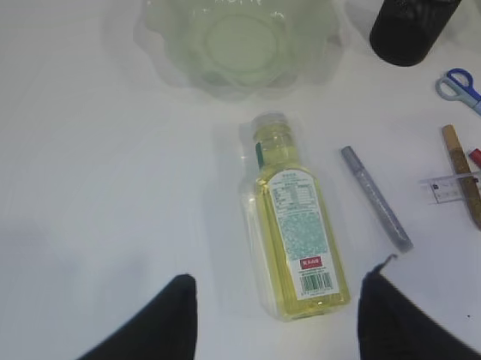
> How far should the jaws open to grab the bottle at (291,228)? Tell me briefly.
Best guess: 2.4 in.
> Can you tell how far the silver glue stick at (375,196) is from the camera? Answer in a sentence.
The depth is 17.7 in.
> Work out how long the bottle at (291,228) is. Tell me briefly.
Roughly 8.0 in at its longest.
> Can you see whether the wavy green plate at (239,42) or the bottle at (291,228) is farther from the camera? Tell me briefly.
The wavy green plate.
